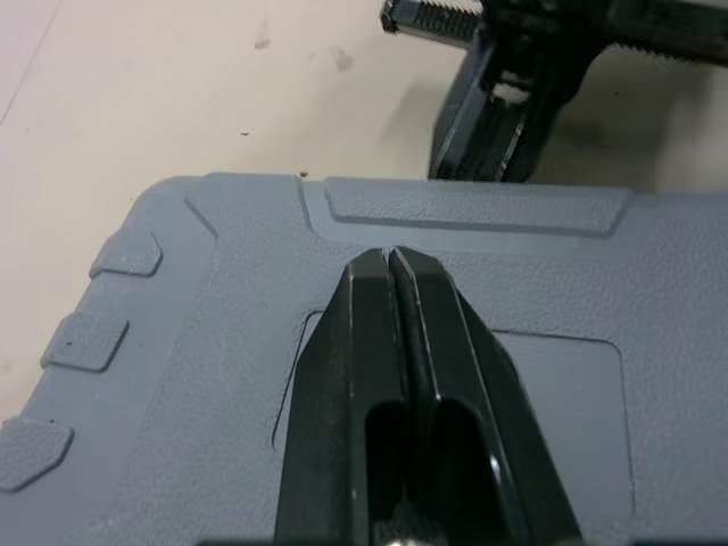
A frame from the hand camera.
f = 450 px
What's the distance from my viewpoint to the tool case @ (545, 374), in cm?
Its depth is about 8.4 cm.
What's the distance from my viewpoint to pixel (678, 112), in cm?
Its depth is about 14.5 cm.
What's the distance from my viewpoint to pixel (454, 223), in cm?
Its depth is about 10.8 cm.
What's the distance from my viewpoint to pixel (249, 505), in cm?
Its depth is about 7.7 cm.
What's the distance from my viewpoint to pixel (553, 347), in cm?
Its depth is about 8.7 cm.
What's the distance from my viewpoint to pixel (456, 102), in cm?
Its depth is about 13.1 cm.
